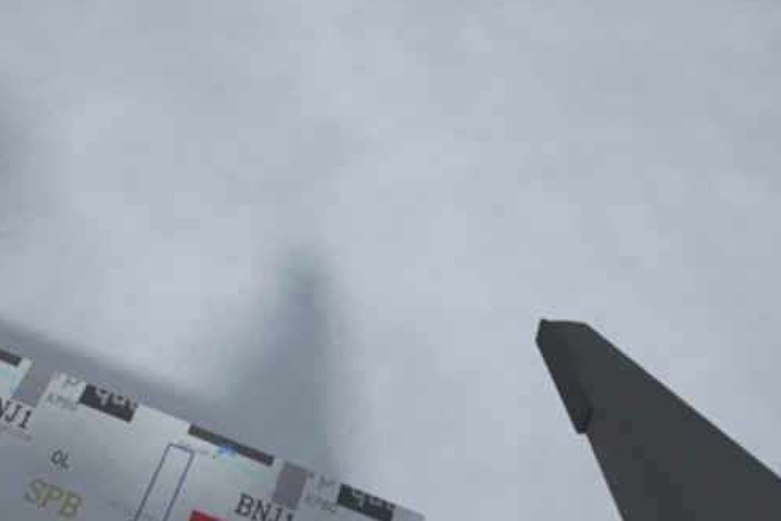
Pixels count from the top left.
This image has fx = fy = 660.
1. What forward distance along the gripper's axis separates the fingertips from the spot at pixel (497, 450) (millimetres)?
35 millimetres
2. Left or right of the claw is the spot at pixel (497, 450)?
Right
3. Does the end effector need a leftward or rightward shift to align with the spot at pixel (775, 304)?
Right
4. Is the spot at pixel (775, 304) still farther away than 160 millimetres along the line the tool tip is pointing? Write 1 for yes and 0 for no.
0
